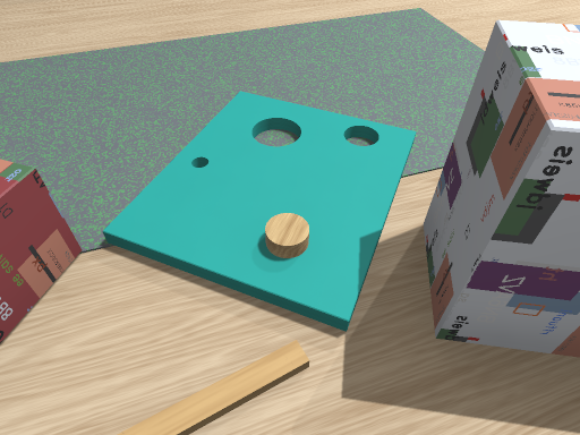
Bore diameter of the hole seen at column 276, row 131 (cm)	4.0 cm
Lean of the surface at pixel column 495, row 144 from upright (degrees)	0°
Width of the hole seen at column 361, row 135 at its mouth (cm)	2.8 cm
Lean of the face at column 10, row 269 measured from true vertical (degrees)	0°
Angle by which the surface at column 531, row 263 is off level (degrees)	90°
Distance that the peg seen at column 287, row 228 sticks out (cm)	1.1 cm
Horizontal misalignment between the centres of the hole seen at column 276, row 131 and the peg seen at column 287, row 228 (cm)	11.5 cm
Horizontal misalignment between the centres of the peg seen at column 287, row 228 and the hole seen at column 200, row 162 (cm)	9.9 cm
